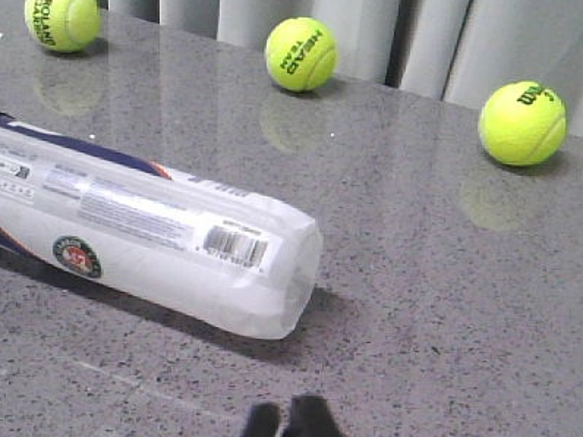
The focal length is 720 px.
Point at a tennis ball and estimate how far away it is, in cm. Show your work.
Position in the image: (523, 123)
Endpoints: (522, 81), (522, 164)
Size in the image = 164 − 81 = 83 px
Actual size ≈ 6.6 cm
Depth = focal length × actual size / size in the image = 720 × 6.6 / 83 = 57.3 cm
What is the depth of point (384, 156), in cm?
59.5
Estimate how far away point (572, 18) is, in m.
0.653
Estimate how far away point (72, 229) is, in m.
0.378
